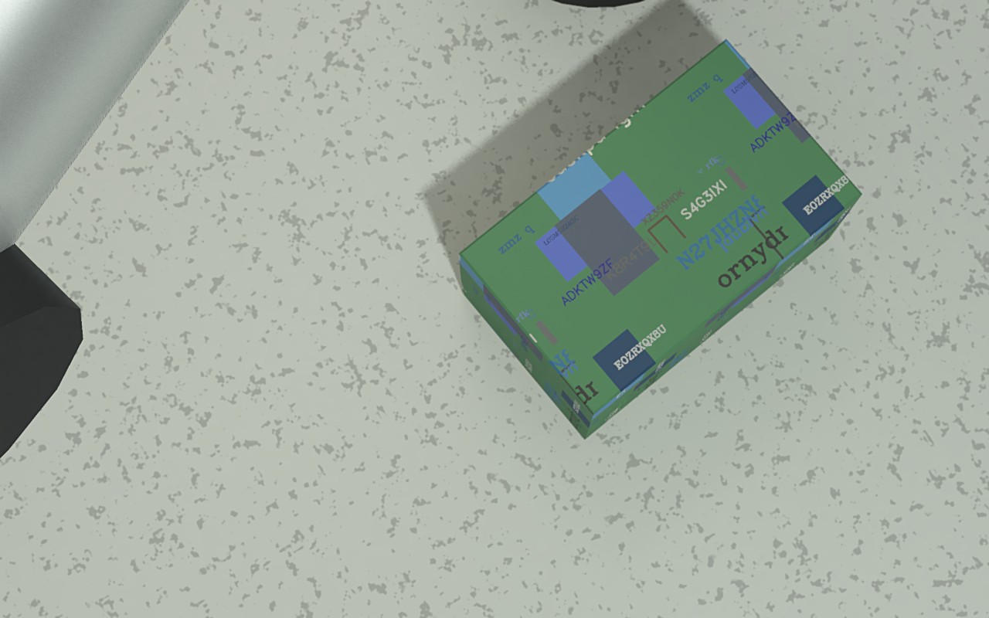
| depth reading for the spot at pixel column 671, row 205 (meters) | 0.68 |
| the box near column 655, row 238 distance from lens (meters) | 0.68 |
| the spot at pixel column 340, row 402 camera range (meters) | 0.74 |
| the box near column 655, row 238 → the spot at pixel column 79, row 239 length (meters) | 0.22 |
